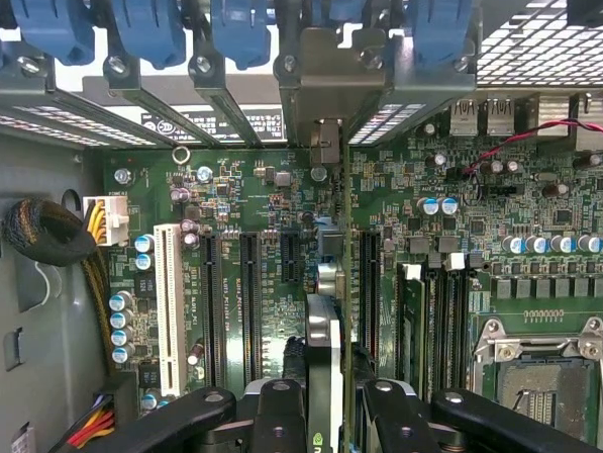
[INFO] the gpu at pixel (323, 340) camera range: 13.1 cm
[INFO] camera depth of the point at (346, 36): 9.3 cm
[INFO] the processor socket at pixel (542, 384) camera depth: 21.2 cm
